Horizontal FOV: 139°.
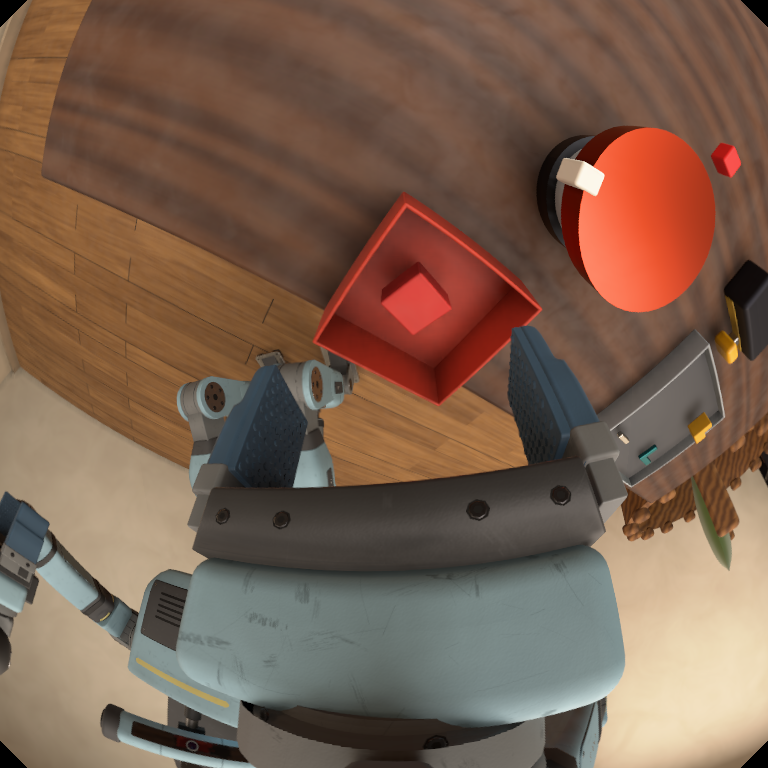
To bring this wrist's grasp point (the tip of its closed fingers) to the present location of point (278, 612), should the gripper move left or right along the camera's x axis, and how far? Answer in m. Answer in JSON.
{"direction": "left", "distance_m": 0.026}

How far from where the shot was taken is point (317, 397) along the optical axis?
0.800 metres

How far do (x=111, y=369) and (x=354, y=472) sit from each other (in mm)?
1675

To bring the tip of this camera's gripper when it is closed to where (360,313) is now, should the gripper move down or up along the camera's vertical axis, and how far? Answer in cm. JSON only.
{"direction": "up", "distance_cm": 6.4}

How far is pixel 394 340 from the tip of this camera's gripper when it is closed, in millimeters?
179

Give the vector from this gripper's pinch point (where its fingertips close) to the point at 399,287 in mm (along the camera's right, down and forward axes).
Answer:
(6, -70, 94)

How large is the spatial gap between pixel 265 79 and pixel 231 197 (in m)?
0.105

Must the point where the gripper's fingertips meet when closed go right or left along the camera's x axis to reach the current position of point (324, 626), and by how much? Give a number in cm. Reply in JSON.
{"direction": "left", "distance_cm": 1.6}

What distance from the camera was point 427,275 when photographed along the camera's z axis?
0.227 meters

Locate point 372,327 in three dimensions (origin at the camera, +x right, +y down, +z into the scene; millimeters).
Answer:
(-11, -54, 296)

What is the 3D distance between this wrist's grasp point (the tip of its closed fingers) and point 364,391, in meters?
1.317

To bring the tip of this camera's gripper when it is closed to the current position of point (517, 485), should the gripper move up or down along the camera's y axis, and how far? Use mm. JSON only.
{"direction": "down", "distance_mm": 23}

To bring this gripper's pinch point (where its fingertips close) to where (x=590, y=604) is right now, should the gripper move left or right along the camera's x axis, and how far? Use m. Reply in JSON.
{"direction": "right", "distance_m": 0.030}

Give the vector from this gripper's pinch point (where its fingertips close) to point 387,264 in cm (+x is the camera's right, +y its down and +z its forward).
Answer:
(-0.2, -9.9, 12.1)

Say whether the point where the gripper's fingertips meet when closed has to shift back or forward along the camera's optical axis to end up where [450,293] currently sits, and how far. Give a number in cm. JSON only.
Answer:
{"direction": "forward", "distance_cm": 13.7}

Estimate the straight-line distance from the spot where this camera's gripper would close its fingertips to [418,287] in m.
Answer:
0.117

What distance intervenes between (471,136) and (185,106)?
0.762ft

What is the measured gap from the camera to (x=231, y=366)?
1.366 m

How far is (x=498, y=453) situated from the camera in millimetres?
1756

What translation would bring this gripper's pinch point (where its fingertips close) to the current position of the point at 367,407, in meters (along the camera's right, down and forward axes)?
(-0.085, 0.114, 1.385)
